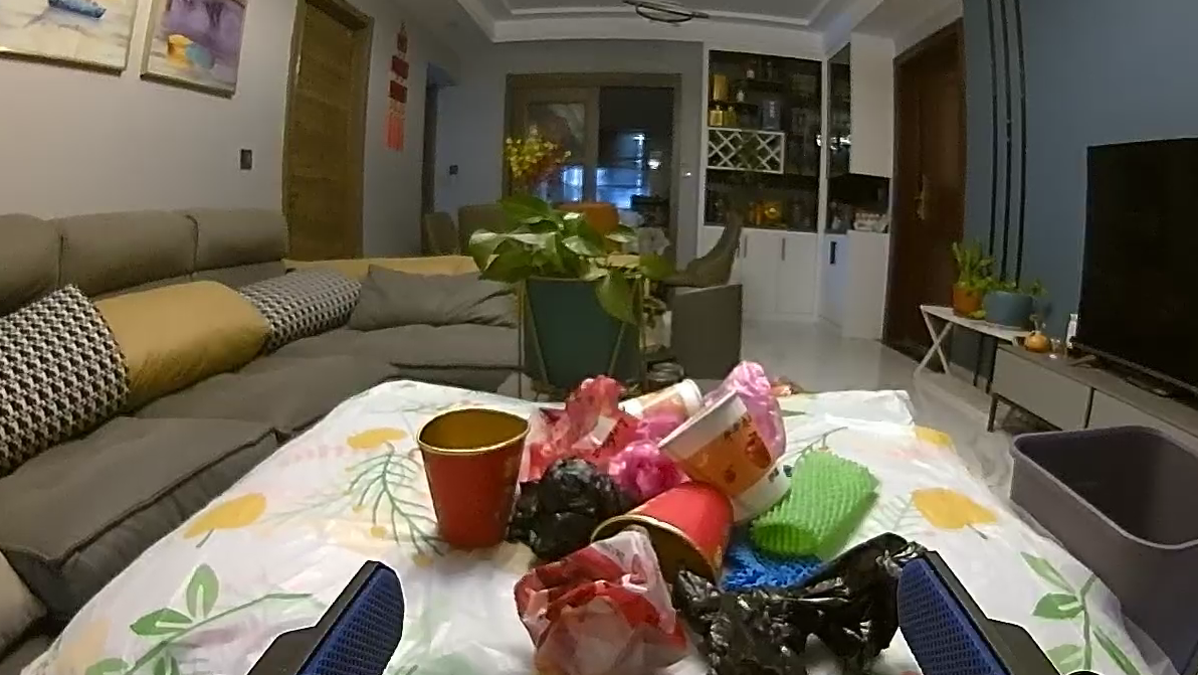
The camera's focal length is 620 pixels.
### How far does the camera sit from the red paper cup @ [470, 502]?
39.9cm

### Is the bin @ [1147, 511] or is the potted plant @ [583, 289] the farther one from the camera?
The potted plant

